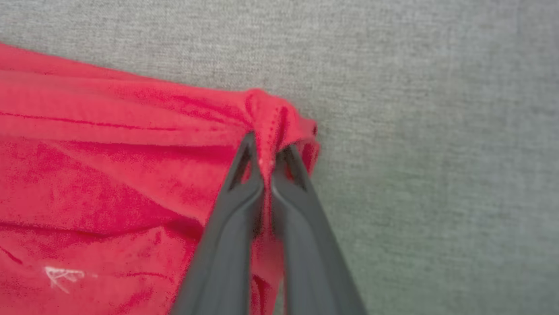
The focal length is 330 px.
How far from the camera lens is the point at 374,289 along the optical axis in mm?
124

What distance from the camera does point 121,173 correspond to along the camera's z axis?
0.129 m

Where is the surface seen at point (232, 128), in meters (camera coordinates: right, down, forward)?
(-0.017, -0.011, 0.120)

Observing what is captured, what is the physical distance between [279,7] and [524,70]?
0.303ft

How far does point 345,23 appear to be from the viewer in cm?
12.3

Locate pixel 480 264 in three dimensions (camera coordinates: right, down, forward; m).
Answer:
(0.069, 0.036, 0.118)

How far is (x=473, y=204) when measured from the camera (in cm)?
11.8

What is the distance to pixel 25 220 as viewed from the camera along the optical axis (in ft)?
0.459

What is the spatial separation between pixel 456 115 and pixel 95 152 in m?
0.140

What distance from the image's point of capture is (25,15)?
0.142 m

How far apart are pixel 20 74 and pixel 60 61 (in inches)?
0.78

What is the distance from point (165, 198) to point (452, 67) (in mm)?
117

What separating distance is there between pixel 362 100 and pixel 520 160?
0.187ft

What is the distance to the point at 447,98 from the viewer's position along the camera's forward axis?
0.388 ft

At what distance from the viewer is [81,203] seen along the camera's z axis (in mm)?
136

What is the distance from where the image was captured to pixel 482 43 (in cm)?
11.7

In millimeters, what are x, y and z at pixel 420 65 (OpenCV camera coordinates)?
(52, -34, 119)

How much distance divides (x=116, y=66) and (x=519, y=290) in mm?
173
